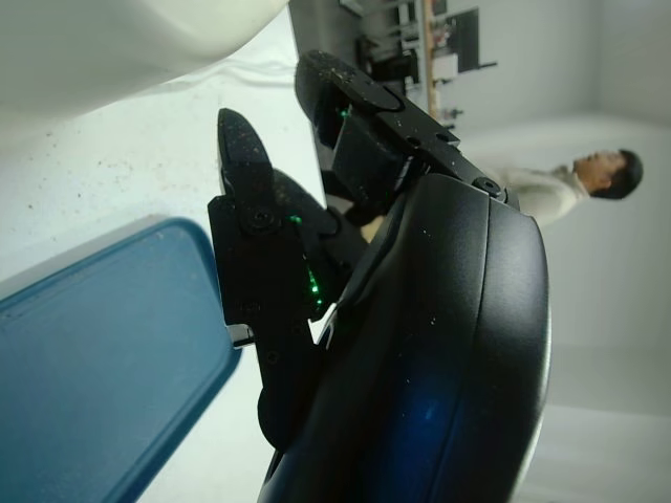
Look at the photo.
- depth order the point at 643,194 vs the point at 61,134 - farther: The point at 643,194
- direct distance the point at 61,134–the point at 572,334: 4.41 meters
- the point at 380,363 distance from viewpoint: 0.06 meters
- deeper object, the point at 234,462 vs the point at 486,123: The point at 486,123
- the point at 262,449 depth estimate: 0.38 meters
